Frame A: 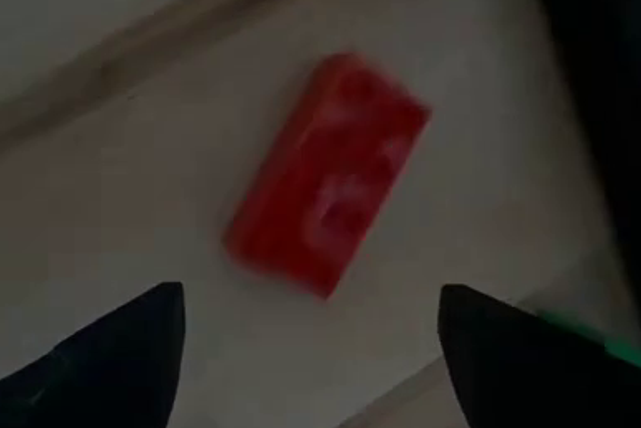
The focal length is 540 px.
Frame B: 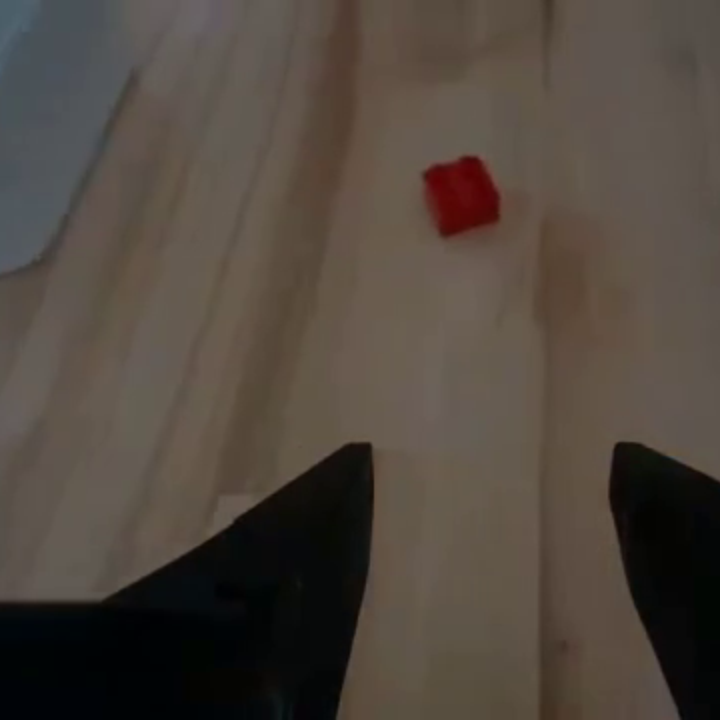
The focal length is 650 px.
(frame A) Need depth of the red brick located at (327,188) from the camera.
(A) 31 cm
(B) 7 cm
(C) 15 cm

(C) 15 cm

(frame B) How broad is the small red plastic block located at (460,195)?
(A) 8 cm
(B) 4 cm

(B) 4 cm

